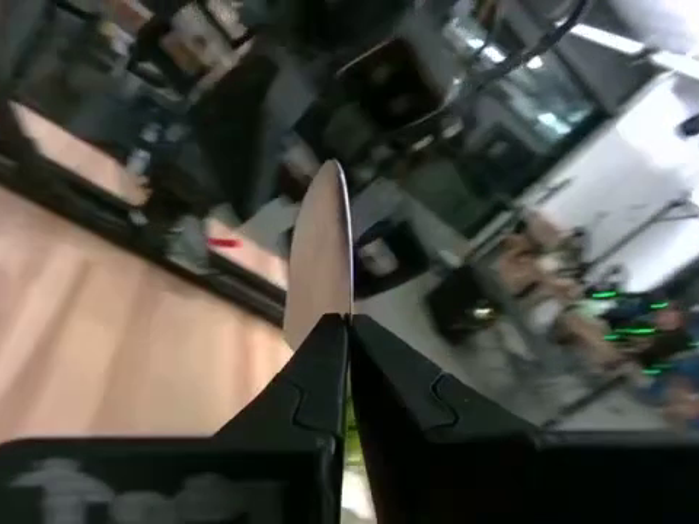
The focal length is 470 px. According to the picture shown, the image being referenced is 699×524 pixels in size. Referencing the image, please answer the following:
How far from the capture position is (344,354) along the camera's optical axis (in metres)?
0.085

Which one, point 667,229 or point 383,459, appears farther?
point 667,229

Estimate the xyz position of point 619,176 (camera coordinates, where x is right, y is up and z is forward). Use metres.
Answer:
(2.390, 0.759, 4.378)

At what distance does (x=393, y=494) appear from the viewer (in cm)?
7.6

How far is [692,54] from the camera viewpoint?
3.812 metres

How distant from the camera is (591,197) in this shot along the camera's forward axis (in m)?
4.403

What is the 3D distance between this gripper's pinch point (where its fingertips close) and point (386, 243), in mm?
161

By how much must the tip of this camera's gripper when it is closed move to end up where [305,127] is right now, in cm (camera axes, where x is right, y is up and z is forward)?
(-2.5, 8.7, 13.4)

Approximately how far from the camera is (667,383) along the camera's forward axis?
4078 mm

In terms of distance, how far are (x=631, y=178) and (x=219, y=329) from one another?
4.623 meters

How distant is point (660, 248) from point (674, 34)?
165.5cm

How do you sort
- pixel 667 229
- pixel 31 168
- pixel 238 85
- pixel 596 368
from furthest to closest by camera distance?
pixel 667 229, pixel 596 368, pixel 31 168, pixel 238 85

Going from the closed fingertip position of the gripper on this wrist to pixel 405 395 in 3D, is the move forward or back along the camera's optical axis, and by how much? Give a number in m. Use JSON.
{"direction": "back", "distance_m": 0.040}

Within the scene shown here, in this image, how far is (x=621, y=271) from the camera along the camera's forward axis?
3.966 meters

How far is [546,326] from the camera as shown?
3.463 metres

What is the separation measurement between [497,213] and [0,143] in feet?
16.816

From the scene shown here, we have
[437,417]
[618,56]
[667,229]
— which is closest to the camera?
[437,417]

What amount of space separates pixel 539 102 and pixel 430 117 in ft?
16.722

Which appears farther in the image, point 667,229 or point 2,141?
point 667,229

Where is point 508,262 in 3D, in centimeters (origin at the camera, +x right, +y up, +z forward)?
(126.9, -0.4, 390.9)

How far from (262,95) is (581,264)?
4.110 metres

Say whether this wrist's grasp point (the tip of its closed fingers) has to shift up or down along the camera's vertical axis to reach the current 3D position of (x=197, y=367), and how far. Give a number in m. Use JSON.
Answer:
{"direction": "down", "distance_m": 0.100}

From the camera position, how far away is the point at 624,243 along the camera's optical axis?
3.983 metres

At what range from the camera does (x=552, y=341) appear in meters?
3.340

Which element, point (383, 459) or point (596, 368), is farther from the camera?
point (596, 368)

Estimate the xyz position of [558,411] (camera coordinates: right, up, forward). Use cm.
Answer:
(147.1, -105.7, 347.3)

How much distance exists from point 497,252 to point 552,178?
4.656ft
